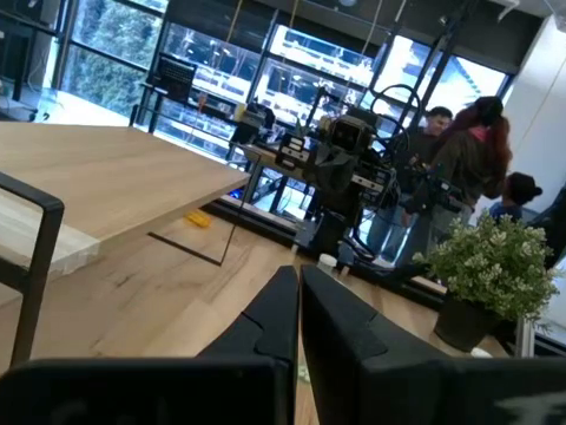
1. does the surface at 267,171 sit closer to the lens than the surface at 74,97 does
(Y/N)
Y
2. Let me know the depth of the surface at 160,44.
3.87 m
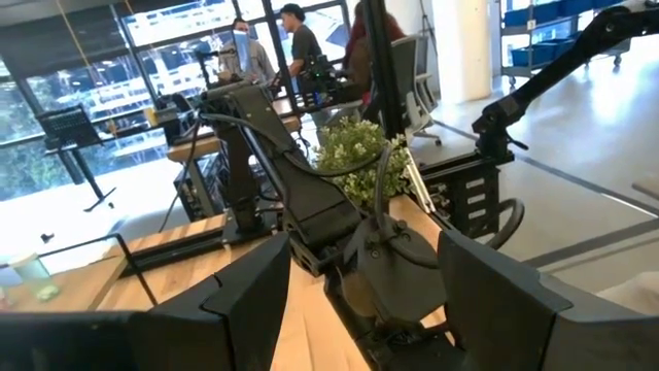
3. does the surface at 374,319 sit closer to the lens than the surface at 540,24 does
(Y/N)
Y
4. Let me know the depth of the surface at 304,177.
0.35 m
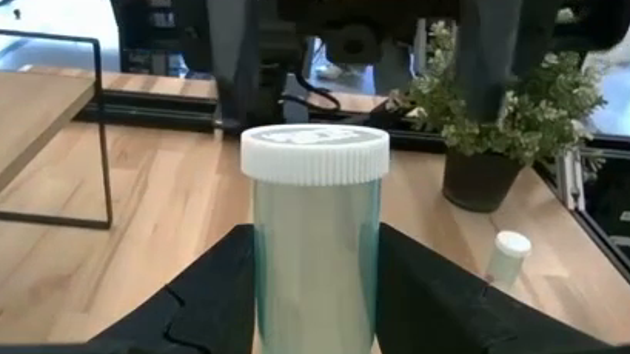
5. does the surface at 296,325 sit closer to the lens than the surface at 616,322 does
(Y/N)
Y
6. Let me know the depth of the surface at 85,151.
0.57 m
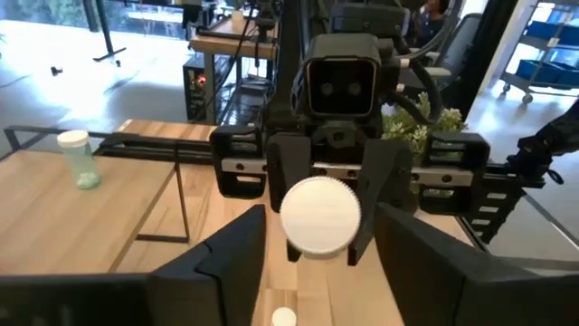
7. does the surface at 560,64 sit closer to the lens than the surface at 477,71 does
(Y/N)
N
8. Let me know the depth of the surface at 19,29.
3.78 m
